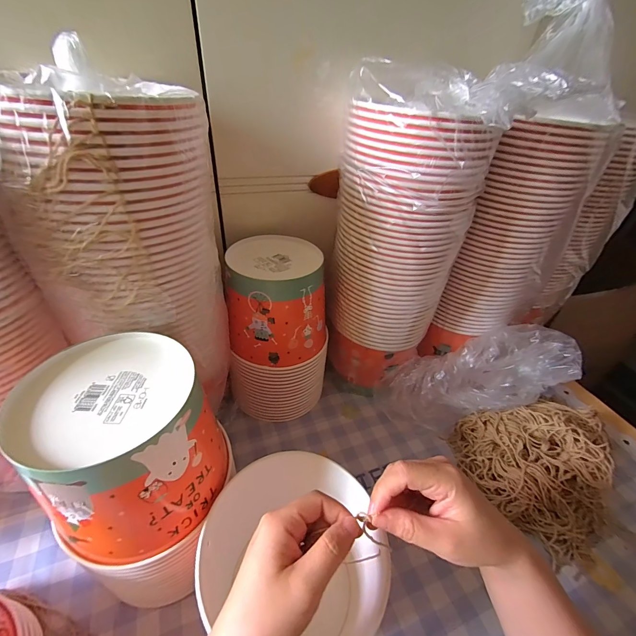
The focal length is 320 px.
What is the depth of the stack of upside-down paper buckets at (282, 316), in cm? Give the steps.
Opposite edges: (272, 234), (282, 421)
True size ≈ 29.2 cm
Size in pixels = √((282 − 272)² + (421 − 234)²) = 187 px
Distance = focal length × true size ÷ size in pixels = 320 × 29.2 ÷ 187 = 50.0 cm
